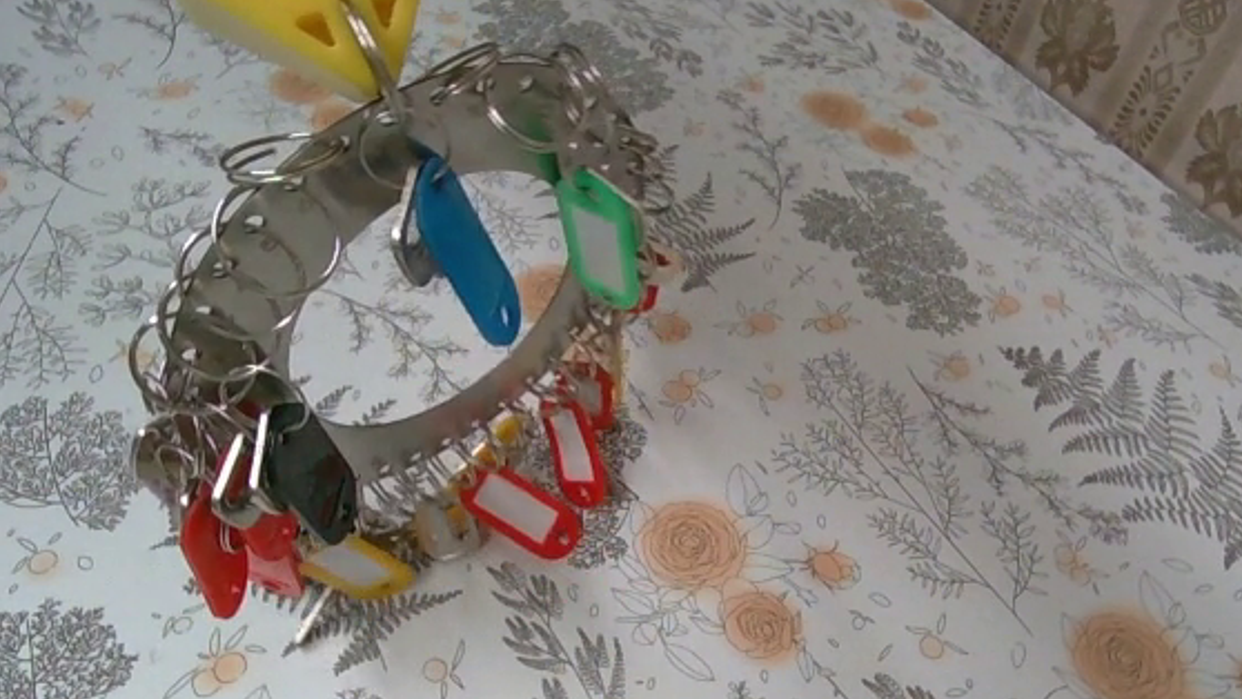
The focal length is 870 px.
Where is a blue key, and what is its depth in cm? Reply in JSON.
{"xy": [459, 245], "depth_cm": 19.8}
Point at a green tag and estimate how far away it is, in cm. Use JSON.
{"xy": [599, 219], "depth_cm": 22.4}
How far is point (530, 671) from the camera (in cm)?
30.0
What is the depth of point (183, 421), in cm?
19.6
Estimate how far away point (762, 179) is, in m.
0.482
